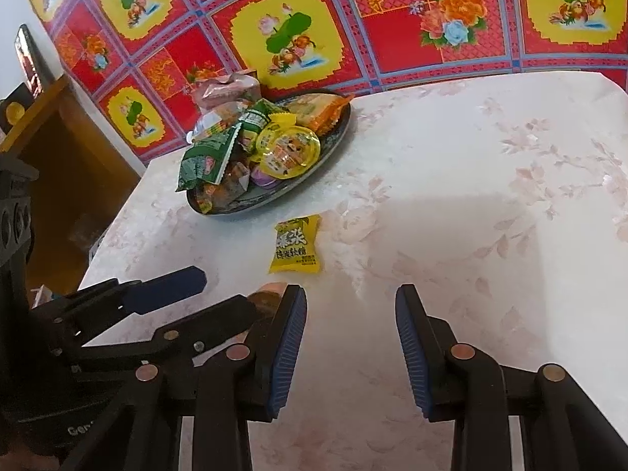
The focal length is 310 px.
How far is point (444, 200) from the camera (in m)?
0.180
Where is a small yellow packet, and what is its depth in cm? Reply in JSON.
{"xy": [297, 232], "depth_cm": 18.3}
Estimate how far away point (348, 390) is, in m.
0.130
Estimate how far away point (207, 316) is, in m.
0.124
